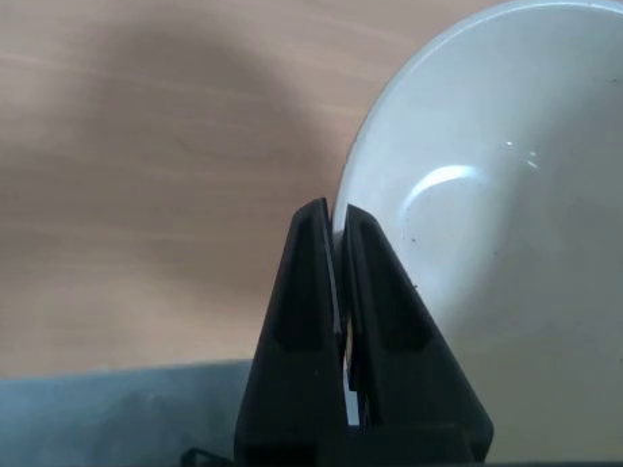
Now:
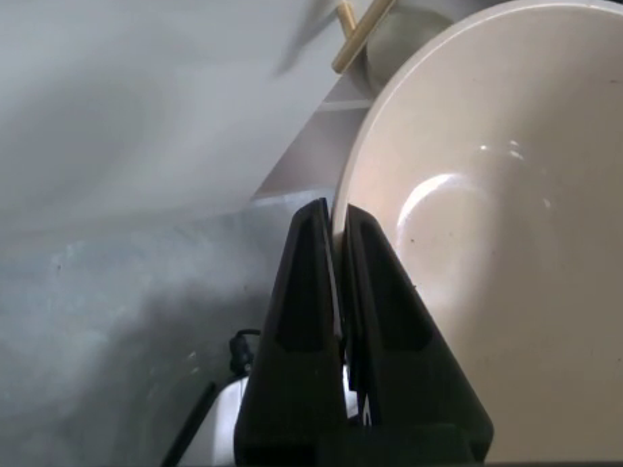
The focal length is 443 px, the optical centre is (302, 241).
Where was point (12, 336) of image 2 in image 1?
[0, 438]
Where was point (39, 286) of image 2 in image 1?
[33, 395]
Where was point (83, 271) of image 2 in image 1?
[72, 386]
